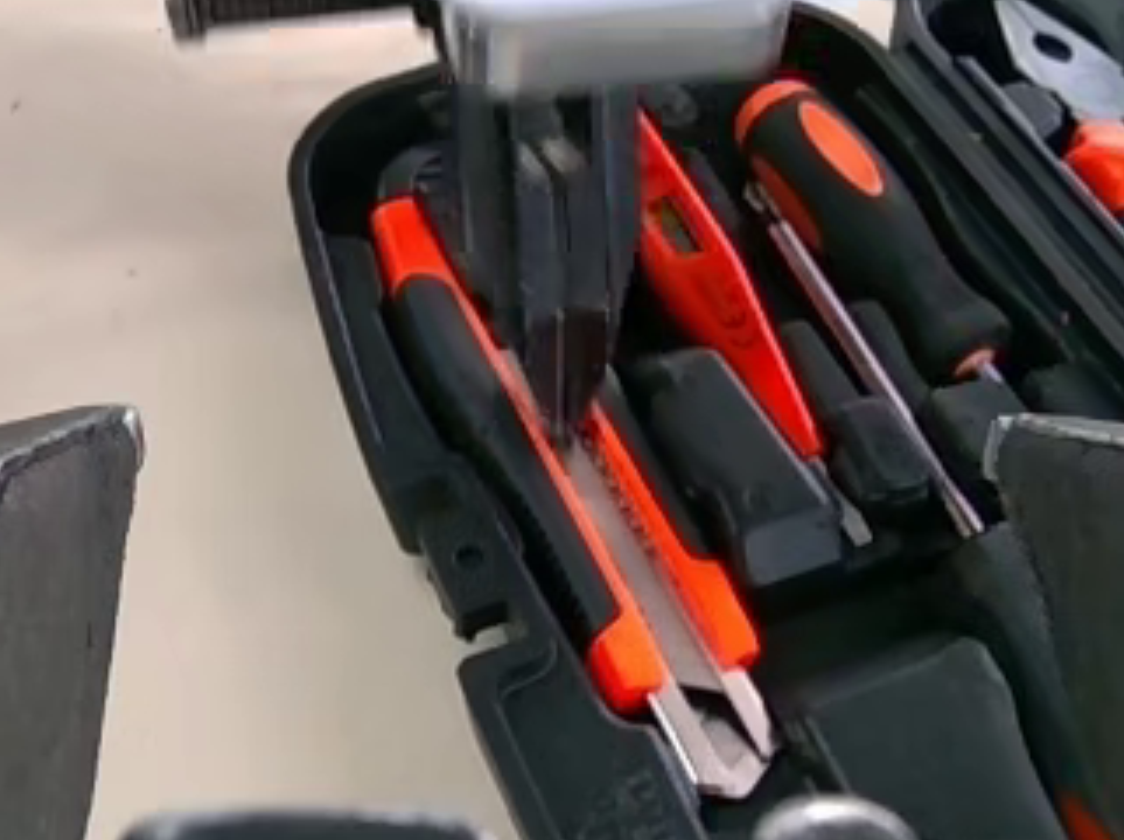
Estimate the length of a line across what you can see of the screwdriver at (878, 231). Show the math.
True span ≈ 2.3 cm
Edge pixels: (831, 271), (915, 202)
Apparent span = √((915 − 831)² + (271 − 202)²) = 109 px
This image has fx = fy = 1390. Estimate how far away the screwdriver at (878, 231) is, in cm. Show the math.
Depth = focal length × true span ÷ apparent span = 1390 × 2.3 ÷ 109 = 29.3 cm
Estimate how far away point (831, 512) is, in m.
0.249
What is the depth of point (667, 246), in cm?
28.7
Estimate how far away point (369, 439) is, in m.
0.249
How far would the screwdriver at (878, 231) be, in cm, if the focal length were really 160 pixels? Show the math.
Depth = focal length × true span ÷ apparent span = 160 × 2.3 ÷ 109 = 3.4 cm
